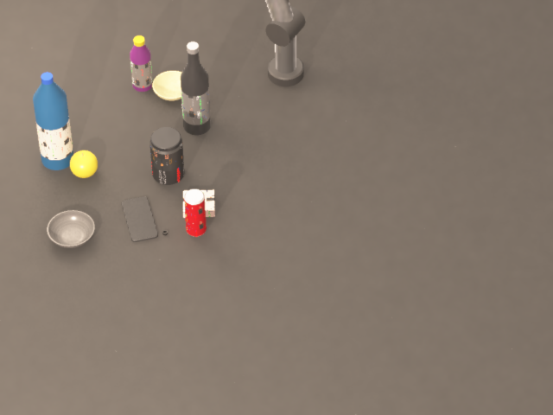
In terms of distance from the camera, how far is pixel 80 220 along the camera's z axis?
5228 mm

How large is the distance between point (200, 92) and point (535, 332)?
110.7 cm

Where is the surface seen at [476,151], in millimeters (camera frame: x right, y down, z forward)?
(542, -151, 5400)

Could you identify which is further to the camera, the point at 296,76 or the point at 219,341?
the point at 296,76

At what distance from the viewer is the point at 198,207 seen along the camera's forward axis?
201.60 inches

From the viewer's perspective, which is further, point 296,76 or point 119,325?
point 296,76

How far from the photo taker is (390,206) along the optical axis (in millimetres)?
5272

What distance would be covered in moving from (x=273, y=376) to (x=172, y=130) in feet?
2.495

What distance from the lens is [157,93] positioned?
5511mm

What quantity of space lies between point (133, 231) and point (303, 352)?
59.1 centimetres

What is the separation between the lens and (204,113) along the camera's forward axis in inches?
212.50

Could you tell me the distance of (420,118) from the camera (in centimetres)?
548.6

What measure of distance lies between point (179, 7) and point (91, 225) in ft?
2.884

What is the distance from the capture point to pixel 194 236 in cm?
520.2

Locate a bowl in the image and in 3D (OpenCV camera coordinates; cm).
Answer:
(71, 228), at (-53.7, 5.5, 522.4)

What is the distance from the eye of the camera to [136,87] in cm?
555.5

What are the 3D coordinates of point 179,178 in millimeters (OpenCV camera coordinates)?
(-259, -77, 5321)

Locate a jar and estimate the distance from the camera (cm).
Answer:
(167, 156), 523.6 cm

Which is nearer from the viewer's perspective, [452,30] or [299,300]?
[299,300]
